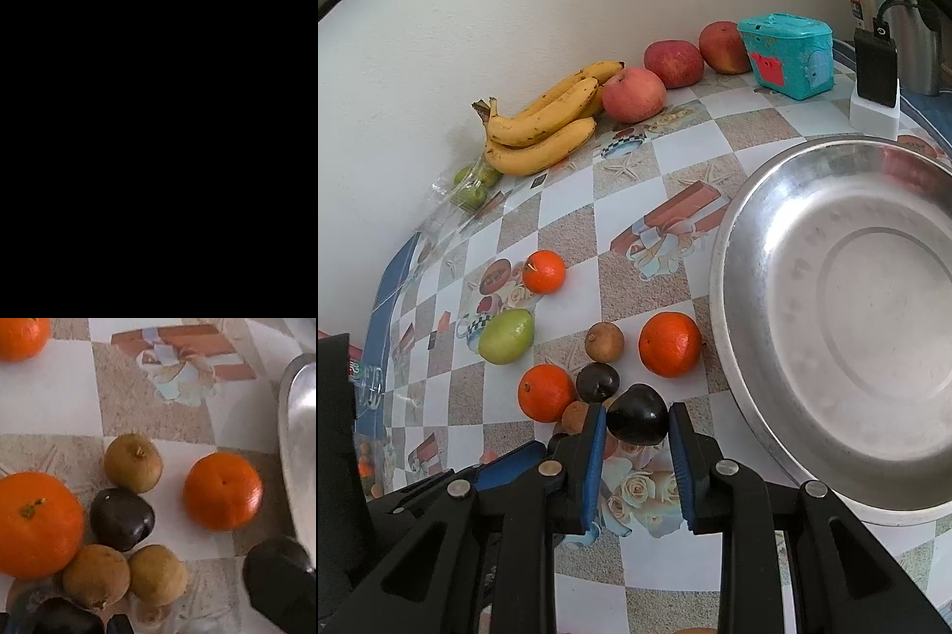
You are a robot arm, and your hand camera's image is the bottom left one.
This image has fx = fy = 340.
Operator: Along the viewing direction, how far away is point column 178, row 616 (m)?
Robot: About 0.149 m
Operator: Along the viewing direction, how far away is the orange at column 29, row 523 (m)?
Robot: About 0.104 m
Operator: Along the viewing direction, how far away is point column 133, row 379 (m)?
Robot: About 0.185 m
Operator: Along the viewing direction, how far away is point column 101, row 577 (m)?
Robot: About 0.120 m
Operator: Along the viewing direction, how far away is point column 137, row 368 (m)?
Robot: About 0.189 m
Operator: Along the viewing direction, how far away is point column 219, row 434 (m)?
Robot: About 0.199 m
